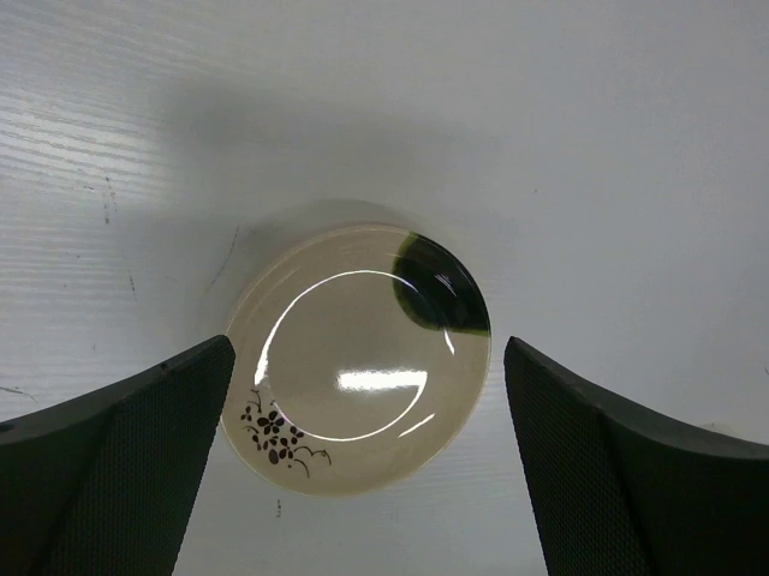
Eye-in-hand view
**Question:** how far r the fingers from the cream plate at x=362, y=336
Roughly is fine.
**Answer:** 102 mm.

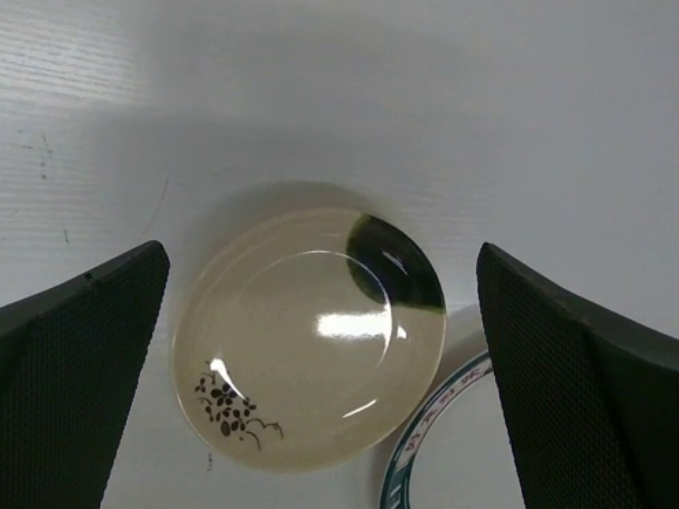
**Question:** how far r the fingers from the cream plate at x=307, y=343
Roughly is fine.
**Answer:** 160 mm.

